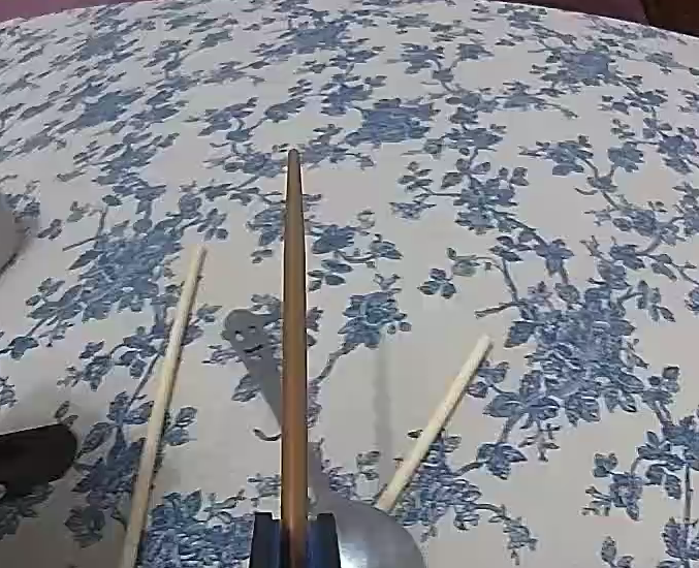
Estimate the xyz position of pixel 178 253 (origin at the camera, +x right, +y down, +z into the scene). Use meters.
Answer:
(-0.090, -0.017, 0.329)

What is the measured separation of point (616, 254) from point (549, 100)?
169 mm

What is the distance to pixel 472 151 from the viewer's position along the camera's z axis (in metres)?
0.38

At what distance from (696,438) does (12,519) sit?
282 mm

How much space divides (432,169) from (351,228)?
0.234 feet

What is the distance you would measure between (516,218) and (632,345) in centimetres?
9.8

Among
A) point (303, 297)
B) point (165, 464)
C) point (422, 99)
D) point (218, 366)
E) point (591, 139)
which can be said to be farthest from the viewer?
point (422, 99)

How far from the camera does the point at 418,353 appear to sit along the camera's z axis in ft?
0.88

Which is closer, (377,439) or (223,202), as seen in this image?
(377,439)

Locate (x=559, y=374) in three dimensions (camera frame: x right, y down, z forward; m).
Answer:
(0.089, 0.036, 0.257)

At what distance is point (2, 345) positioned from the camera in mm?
289

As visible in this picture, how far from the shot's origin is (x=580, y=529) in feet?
0.68

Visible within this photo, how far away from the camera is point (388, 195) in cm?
35.3

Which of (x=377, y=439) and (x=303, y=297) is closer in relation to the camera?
(x=303, y=297)

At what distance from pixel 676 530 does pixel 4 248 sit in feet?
1.20

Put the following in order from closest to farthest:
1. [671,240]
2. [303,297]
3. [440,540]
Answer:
[303,297], [440,540], [671,240]

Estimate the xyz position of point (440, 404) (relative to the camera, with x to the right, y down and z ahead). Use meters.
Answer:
(0.037, 0.047, 0.250)

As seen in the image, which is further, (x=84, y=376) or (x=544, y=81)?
(x=544, y=81)

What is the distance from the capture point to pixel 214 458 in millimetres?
236

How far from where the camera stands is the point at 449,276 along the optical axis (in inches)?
11.94

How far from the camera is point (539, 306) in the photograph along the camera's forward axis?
28.6cm

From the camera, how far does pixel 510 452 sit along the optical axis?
0.759 feet

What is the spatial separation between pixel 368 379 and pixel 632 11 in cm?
90.3
